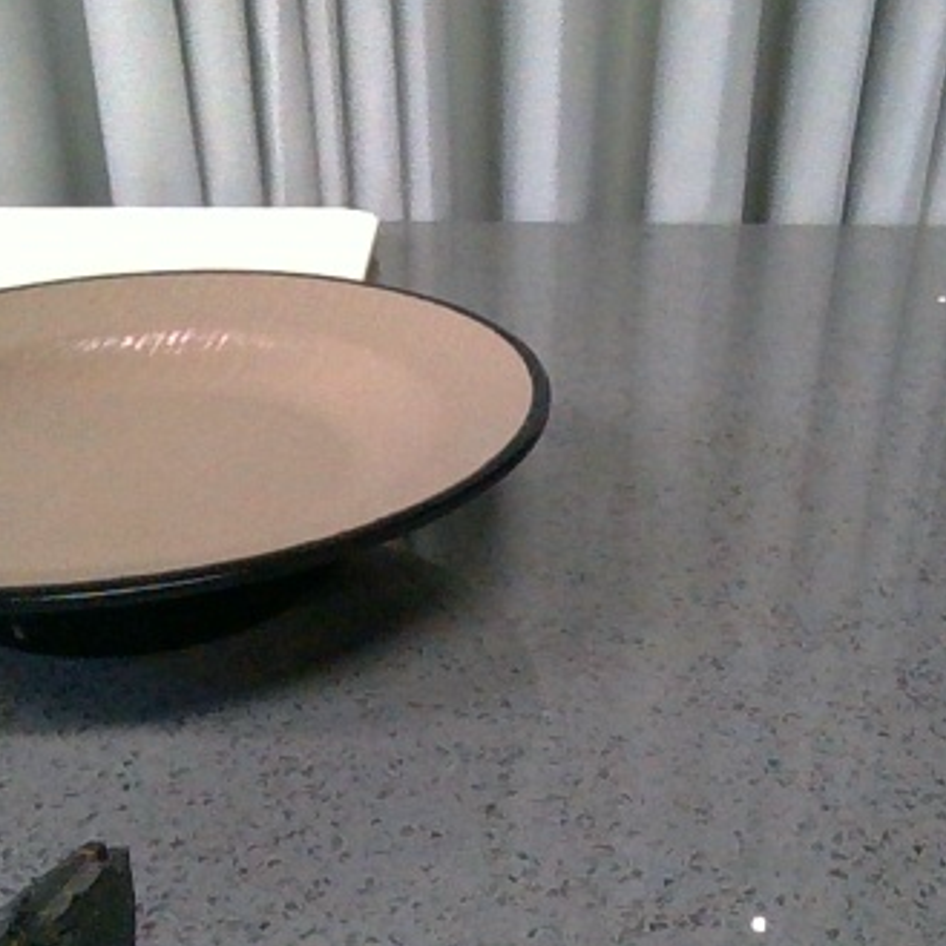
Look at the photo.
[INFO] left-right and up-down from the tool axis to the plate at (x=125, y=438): left: 11.8cm, then down: 5.7cm
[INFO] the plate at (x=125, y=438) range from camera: 35.0cm
